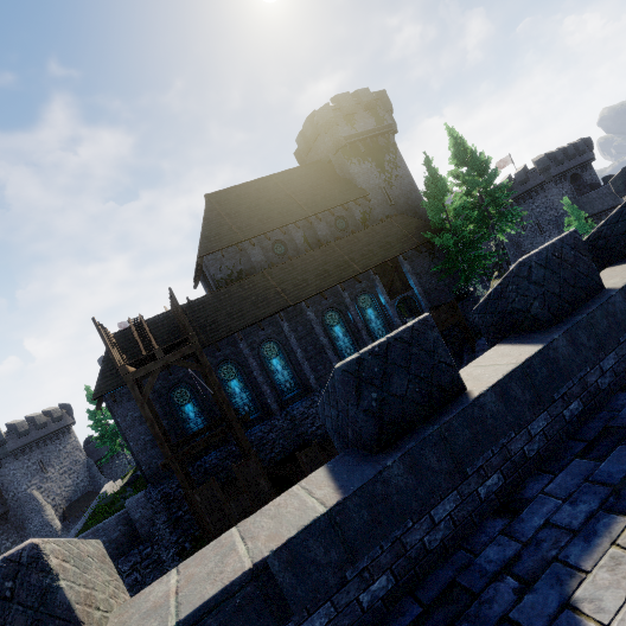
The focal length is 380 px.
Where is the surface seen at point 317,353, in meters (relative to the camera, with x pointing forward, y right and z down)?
(26.02, 0.32, 2.78)

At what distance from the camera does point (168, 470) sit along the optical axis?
21874mm

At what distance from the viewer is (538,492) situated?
3.67 m

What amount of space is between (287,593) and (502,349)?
12.6ft

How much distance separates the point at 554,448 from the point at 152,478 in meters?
22.3

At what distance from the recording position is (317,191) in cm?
3263

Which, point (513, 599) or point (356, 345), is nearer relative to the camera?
point (513, 599)

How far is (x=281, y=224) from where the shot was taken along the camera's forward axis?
29633 mm

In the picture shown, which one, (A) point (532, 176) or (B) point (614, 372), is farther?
(A) point (532, 176)

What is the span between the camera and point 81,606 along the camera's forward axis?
2.97m

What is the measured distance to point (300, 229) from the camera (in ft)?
99.6

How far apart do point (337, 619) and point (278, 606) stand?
0.53m

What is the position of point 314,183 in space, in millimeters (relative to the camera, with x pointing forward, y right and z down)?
(33431, 201, -11424)

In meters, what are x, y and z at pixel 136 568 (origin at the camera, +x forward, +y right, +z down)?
(19.26, -8.81, 12.81)

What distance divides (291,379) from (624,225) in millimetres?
20921

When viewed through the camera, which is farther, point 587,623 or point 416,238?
point 416,238

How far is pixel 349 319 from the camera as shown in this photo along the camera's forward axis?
2727 centimetres

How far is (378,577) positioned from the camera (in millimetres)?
3264

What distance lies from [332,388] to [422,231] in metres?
29.3

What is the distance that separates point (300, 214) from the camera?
30559 mm

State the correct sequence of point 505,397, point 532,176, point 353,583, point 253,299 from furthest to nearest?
1. point 532,176
2. point 253,299
3. point 505,397
4. point 353,583

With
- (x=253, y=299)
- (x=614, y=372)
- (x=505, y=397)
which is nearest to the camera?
(x=505, y=397)

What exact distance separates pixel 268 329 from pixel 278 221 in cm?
950
